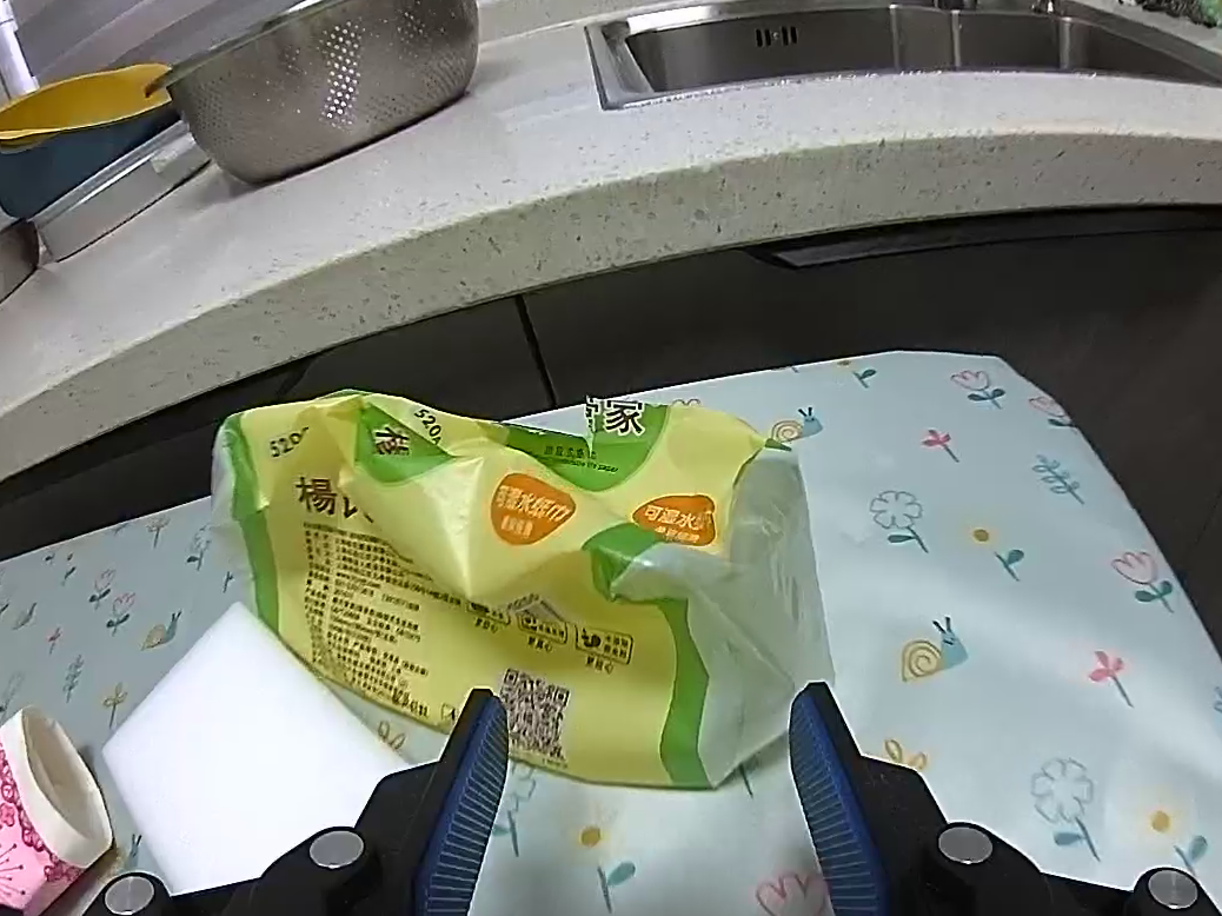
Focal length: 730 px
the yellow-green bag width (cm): 7.5
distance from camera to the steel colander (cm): 37.1
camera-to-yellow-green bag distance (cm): 12.4
